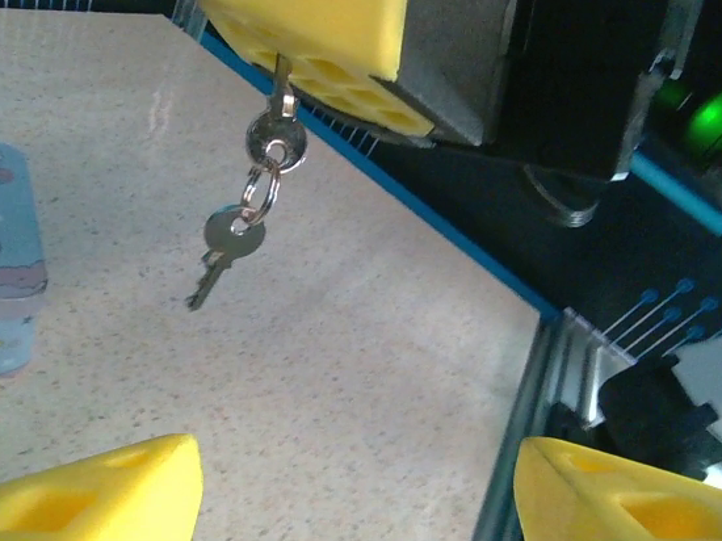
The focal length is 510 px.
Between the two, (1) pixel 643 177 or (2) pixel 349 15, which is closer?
(2) pixel 349 15

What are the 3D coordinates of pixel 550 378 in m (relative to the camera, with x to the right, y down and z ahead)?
(0.217, 0.124, 0.586)

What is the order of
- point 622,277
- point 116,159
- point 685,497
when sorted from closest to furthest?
point 685,497
point 116,159
point 622,277

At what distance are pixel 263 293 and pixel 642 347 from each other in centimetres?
54.4

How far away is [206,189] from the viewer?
516 mm

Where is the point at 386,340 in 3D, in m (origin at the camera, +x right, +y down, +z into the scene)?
(0.024, 0.067, 0.488)

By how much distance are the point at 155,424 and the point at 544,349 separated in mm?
473

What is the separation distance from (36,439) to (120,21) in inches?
23.81

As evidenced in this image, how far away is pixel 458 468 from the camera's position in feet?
1.379

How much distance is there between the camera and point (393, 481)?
1.242 feet

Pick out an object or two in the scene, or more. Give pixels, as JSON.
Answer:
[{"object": "key", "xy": [275, 135]}]

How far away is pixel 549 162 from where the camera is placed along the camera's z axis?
12.6 centimetres

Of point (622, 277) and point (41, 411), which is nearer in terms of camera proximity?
point (41, 411)

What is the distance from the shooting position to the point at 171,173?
50.3 centimetres

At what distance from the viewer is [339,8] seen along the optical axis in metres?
0.088

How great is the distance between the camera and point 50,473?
74 mm

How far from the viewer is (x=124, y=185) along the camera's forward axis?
1.502ft

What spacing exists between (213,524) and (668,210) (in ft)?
2.018
